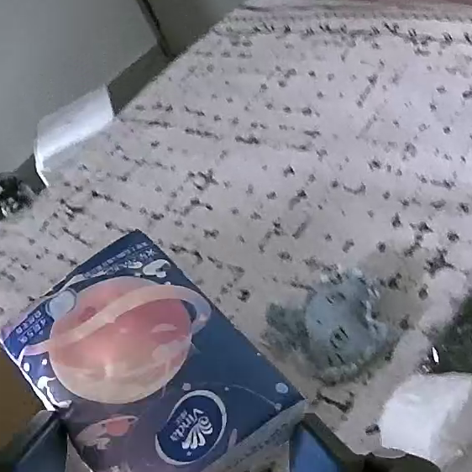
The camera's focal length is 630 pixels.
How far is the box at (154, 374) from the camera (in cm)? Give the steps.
Actual size ~ 4.1 cm
Edge pixels: (72, 441), (225, 319)
Apparent size = sqrt((225 - 72)**2 + (441 - 319)**2) = 196 px
Depth = focal length * actual size / apparent size = 630 * 4.1 / 196 = 13.2 cm
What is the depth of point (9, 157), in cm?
148.7
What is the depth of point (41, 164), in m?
1.344
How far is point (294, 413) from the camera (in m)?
0.121
